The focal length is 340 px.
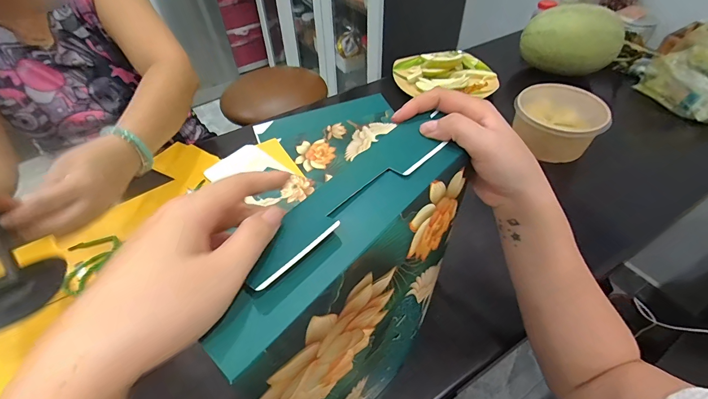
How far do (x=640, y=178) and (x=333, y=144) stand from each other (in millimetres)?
917

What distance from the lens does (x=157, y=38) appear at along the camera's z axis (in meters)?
0.574

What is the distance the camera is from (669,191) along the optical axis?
1.011 meters

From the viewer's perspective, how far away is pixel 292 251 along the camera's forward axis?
19.7 cm

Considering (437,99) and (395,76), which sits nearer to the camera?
(437,99)

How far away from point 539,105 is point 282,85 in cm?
82.9

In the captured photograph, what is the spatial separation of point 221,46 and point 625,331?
2.720 meters

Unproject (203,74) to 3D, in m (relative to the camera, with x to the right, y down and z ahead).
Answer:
(-1.132, -0.934, 2.577)

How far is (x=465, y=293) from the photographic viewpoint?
0.436 m

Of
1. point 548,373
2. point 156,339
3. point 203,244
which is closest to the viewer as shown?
point 156,339

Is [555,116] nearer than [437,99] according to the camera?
No

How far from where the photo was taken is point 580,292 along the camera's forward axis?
0.310 metres

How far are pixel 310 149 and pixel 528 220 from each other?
43.4 cm

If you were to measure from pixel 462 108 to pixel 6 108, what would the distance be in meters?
0.798

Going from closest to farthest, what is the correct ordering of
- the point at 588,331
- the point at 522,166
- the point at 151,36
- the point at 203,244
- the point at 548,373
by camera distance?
the point at 203,244, the point at 522,166, the point at 588,331, the point at 548,373, the point at 151,36

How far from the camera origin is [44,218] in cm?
36.9

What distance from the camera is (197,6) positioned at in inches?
87.23

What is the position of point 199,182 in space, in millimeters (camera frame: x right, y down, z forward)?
(-266, -29, 592)

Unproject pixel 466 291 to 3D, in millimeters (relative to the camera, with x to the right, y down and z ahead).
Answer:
(144, 117, 438)

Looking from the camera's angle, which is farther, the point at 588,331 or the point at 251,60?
the point at 251,60

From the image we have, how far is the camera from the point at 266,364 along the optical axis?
0.578 feet

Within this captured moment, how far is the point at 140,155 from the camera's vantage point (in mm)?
456

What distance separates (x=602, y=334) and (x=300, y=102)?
1.075m
